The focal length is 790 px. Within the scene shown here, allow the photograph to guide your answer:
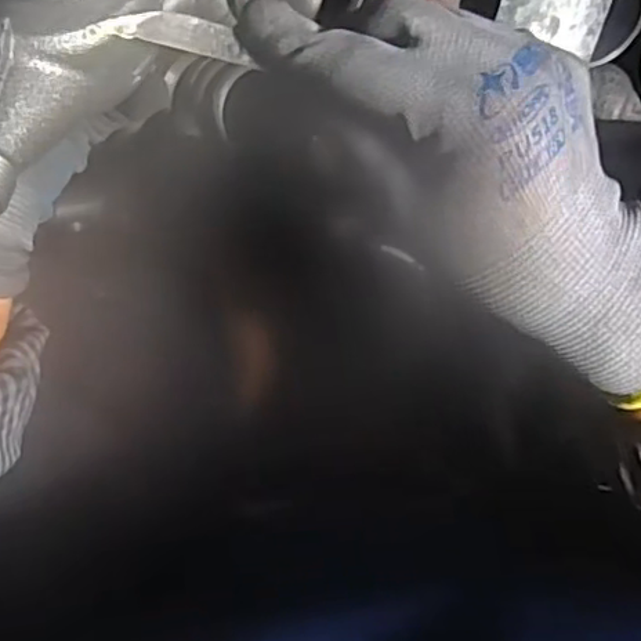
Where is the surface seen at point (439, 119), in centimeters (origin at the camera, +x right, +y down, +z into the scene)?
(3.4, -5.8, 22.6)

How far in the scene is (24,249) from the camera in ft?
0.96

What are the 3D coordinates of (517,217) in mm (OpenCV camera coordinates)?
(56, -31, 236)

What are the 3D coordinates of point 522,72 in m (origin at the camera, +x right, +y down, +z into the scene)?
(0.058, -0.072, 0.226)

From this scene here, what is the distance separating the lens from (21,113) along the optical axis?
0.24m

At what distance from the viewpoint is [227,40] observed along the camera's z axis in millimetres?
253

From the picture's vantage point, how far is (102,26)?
0.790ft

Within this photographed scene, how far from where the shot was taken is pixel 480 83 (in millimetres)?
222

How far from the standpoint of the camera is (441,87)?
0.22 m

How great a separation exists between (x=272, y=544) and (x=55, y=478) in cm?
10.7

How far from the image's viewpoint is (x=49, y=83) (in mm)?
243

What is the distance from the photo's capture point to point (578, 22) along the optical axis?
1.806ft

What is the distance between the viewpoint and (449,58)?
0.751 feet
